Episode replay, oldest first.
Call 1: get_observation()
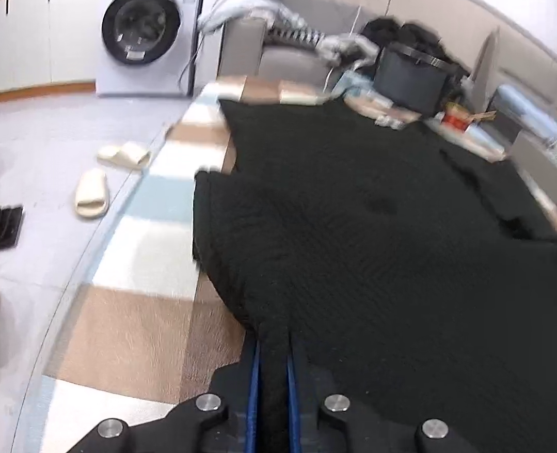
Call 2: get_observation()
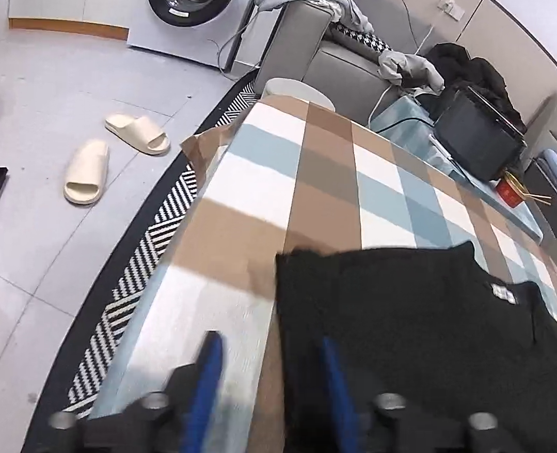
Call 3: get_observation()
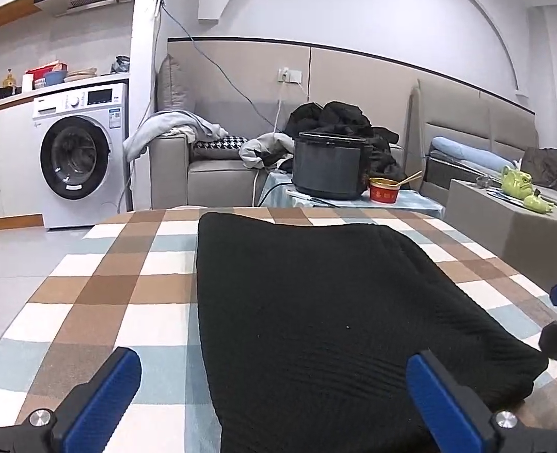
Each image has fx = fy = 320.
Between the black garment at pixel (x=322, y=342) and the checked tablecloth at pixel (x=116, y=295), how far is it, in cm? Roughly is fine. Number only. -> 24
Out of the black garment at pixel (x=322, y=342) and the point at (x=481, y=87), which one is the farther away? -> point at (x=481, y=87)
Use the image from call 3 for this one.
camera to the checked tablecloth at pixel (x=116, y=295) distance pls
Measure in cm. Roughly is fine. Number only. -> 34
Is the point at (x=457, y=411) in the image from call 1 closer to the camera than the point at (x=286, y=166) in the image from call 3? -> Yes.
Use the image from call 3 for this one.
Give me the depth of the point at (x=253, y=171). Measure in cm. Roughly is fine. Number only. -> 179
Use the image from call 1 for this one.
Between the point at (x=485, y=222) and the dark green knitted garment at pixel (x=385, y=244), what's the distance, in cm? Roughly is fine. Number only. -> 19
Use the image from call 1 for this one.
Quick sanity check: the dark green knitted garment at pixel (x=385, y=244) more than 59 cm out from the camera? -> No.
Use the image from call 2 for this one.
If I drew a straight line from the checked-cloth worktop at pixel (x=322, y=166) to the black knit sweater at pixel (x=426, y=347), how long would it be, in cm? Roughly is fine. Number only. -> 22
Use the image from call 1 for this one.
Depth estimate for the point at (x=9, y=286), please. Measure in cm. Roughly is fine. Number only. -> 68
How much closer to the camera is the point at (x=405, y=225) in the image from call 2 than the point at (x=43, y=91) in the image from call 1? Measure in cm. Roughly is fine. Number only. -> 144
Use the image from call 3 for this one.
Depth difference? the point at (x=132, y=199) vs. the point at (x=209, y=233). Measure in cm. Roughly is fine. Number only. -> 149
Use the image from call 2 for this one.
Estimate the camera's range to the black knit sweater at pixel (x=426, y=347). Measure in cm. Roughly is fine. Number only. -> 22
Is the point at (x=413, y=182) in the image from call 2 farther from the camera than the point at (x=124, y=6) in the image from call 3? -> No.
